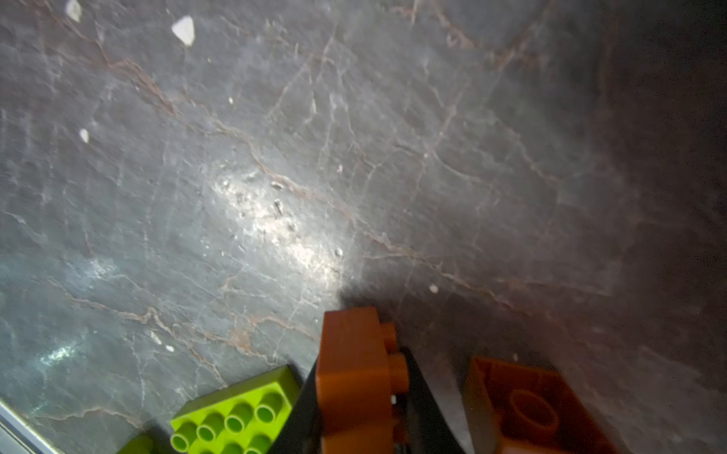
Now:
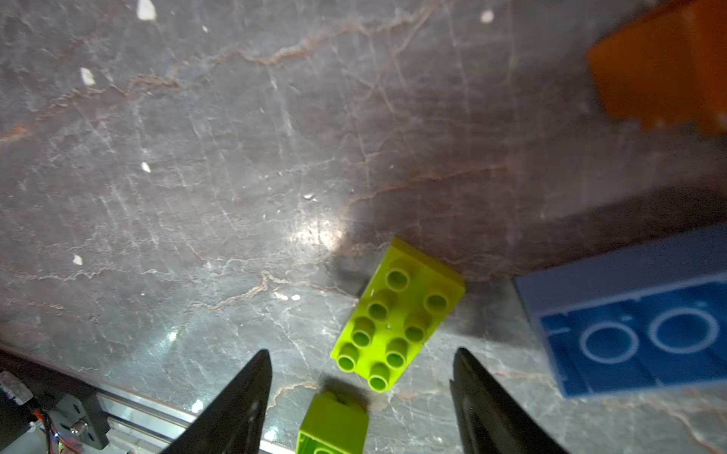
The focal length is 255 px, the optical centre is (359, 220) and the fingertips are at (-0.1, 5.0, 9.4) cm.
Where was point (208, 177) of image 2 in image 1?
[149, 199]
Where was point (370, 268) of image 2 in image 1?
[252, 373]
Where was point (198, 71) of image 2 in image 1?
[201, 120]
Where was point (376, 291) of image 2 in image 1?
[244, 404]
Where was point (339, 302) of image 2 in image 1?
[208, 378]
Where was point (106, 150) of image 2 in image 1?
[45, 82]
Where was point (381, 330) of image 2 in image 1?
[227, 434]
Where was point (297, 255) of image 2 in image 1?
[194, 320]
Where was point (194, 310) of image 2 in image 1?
[46, 285]
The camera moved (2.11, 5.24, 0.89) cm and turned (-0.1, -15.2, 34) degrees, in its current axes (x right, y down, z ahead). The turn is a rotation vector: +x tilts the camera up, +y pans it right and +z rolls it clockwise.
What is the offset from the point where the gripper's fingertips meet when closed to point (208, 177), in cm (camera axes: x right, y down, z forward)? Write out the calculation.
In image 1: (149, 199)
Lens distortion: small
With the camera's turn undone = (149, 199) rotated by (0.1, 15.2, -34) degrees = (260, 287)
Shift in y = 287 - 177 = 110 px
Pixels from centre = 287 - 220 = 67 px
Depth = (focal length * move down - pixels from centre * move ahead) / shift = (255 * 5.24 - 67 * 0.89) / 110 = (1336.2 - 59.63) / 110 = 1276.57 / 110 = 11.6 cm
Right of the camera: about -6.9 cm
Down from the camera: about -1.8 cm
Offset = (right, down, depth) - fingertips = (-6.9, -1.8, 11.6) - (-0.1, 5.0, 9.4) = (-6.8, -6.8, 2.2) cm
Would closing now pinch that exact spot? no
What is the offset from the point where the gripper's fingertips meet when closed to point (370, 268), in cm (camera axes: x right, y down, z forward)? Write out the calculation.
In image 1: (252, 373)
Lens distortion: small
With the camera's turn undone = (252, 373) rotated by (0.1, 15.2, -34) degrees = (420, 382)
Shift in y = 382 - 268 = 114 px
Pixels from centre = 382 - 220 = 162 px
Depth = (focal length * move down - pixels from centre * move ahead) / shift = (255 * 5.24 - 162 * 0.89) / 114 = (1336.2 - 144.18) / 114 = 1192.02 / 114 = 10.5 cm
Right of the camera: about 0.5 cm
Down from the camera: about 1.8 cm
Offset = (right, down, depth) - fingertips = (0.5, 1.8, 10.5) - (-0.1, 5.0, 9.4) = (0.6, -3.2, 1.1) cm
Would closing now pinch that exact spot? no
